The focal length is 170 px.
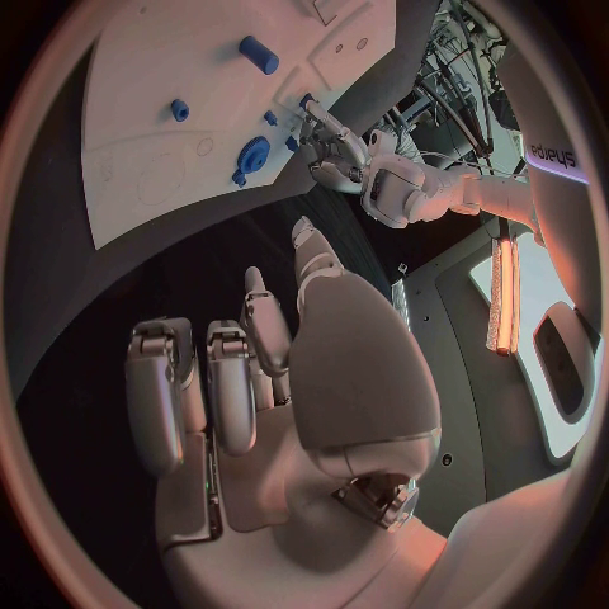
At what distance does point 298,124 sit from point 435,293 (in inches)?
91.33

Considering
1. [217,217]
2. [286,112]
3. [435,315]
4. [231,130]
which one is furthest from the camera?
[435,315]

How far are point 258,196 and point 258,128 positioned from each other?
220 millimetres

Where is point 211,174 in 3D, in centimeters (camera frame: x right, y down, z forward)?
(-13.1, -15.4, 20.6)

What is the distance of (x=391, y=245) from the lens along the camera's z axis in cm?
248.4

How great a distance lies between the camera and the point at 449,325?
135.4cm

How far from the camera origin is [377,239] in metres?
2.523

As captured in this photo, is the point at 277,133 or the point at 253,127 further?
the point at 277,133

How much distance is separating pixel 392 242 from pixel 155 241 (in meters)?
2.929

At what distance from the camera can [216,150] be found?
17.6cm

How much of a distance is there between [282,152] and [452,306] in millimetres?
2104

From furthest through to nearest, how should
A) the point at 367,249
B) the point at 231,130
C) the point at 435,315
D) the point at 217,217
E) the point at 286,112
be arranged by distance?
the point at 367,249 → the point at 435,315 → the point at 217,217 → the point at 286,112 → the point at 231,130

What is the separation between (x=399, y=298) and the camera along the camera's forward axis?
2.320 meters

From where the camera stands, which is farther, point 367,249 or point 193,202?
point 367,249

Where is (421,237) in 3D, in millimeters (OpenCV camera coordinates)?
(1963, -851, 2260)

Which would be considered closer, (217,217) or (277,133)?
(277,133)

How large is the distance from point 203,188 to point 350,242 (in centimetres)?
213.4

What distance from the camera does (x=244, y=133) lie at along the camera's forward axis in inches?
7.41

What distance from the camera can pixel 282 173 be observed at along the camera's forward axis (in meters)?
0.404

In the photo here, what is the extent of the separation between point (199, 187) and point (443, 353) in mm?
1886

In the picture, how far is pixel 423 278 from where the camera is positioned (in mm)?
2174

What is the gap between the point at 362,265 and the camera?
218.4 centimetres

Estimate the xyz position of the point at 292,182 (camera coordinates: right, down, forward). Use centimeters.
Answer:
(-2.4, -32.4, 51.3)
